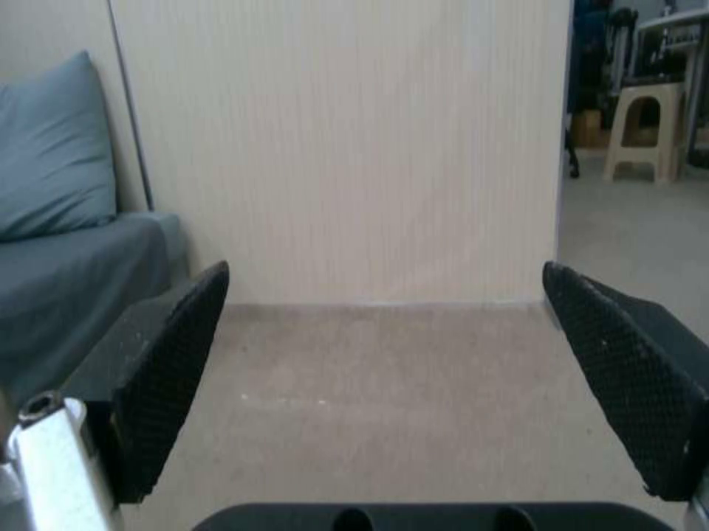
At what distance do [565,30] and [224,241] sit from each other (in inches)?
44.67

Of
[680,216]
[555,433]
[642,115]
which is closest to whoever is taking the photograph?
[555,433]

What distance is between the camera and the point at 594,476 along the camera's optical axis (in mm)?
618

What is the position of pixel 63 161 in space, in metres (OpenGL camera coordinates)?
(-0.875, 0.238, -1.072)

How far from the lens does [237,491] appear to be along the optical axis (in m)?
0.669

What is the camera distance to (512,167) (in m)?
1.045

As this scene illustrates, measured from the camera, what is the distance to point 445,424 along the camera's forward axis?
2.475 ft

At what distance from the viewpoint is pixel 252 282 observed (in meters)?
1.305

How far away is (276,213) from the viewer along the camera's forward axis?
121.6cm

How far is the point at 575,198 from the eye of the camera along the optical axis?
2112 mm

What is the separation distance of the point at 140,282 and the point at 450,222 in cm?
92.8

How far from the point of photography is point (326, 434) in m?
0.766

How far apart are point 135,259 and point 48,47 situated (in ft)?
2.190

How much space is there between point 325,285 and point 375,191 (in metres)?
0.308

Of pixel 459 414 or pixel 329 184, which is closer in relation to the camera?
pixel 459 414

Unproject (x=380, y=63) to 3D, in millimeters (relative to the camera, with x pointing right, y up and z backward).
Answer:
(71, 438, -1031)

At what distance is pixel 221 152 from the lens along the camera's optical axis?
1188mm

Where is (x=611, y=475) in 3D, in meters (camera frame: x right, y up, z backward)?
(0.438, -0.269, -0.615)

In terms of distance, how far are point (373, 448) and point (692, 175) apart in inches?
108.55

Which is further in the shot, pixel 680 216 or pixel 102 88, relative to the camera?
pixel 680 216

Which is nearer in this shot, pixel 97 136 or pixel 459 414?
pixel 459 414

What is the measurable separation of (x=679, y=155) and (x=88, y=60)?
3.072m

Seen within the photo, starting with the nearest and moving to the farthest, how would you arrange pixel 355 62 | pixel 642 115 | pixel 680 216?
pixel 355 62 → pixel 680 216 → pixel 642 115
